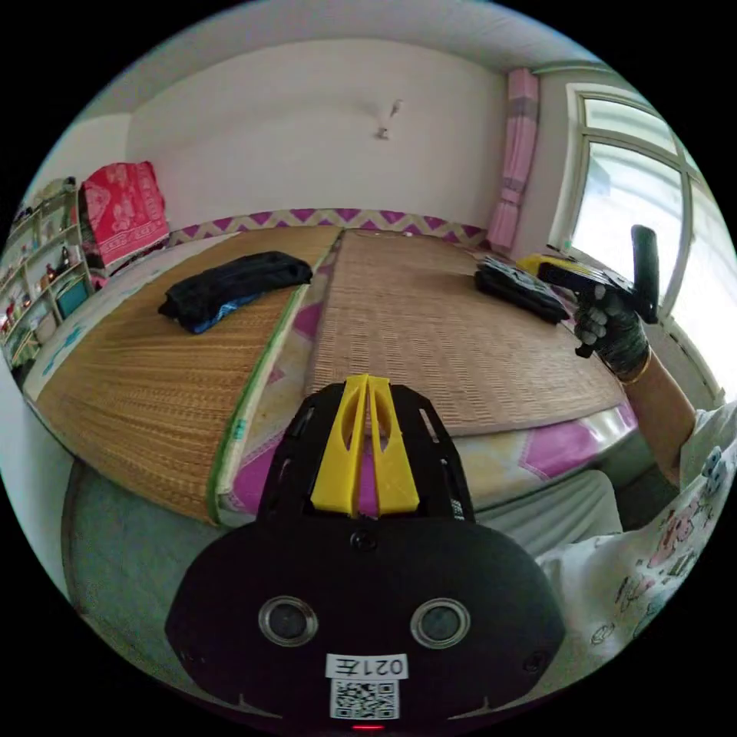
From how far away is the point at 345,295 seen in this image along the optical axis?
0.603 meters

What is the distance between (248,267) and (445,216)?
2.148 metres

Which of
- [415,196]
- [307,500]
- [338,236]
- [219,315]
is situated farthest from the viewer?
[415,196]

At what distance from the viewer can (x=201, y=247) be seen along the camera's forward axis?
122.0cm

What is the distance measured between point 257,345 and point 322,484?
0.404 m

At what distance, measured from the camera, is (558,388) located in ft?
1.367

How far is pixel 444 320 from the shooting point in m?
0.561

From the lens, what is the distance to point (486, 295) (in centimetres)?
75.8

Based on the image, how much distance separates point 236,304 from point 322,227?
1630 mm

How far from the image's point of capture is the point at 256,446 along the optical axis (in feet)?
0.897

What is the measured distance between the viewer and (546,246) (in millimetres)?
1266

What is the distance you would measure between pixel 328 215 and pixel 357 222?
29.2 cm

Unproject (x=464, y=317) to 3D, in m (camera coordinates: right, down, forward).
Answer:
(0.270, -0.168, 0.593)

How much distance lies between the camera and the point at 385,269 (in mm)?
842

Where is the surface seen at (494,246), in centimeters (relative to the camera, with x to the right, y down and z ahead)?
(128.9, -135.9, 186.0)

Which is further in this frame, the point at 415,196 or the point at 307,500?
the point at 415,196

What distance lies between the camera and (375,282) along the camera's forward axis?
712 mm

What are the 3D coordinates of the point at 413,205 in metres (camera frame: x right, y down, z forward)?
(0.398, -1.663, 1.730)

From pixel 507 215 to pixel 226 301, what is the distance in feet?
7.695

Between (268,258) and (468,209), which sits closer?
(268,258)

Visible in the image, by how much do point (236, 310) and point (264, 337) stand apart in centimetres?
17.4

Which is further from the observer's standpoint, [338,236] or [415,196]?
[415,196]

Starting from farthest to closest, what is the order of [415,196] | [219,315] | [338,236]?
[415,196], [338,236], [219,315]
